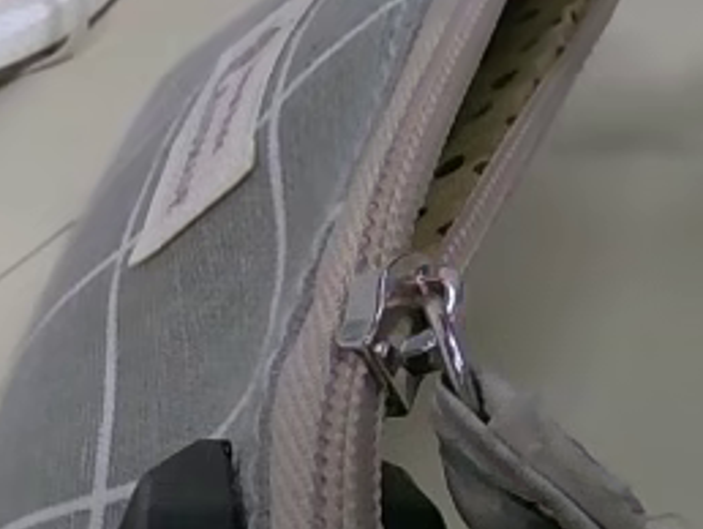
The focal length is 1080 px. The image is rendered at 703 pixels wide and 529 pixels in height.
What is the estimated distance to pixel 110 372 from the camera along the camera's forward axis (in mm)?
138

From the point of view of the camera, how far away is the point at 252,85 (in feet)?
0.51

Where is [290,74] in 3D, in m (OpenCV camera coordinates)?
(-0.008, -0.025, 0.146)

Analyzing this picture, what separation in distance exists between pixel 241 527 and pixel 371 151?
0.04 m

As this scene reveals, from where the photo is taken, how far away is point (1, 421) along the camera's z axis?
0.15 meters

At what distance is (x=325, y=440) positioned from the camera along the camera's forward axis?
7.4 centimetres

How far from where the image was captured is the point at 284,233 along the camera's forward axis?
4.91 inches

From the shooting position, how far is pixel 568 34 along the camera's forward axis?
0.13 meters

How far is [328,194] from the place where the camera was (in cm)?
11.8

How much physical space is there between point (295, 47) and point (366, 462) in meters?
0.09

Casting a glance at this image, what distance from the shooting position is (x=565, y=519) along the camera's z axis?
0.240 feet

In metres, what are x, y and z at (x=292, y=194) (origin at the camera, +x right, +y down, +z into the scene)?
(-0.007, -0.008, 0.128)

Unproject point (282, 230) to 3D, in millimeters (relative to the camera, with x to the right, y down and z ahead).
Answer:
(-8, -4, 126)

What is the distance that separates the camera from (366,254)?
3.46 inches
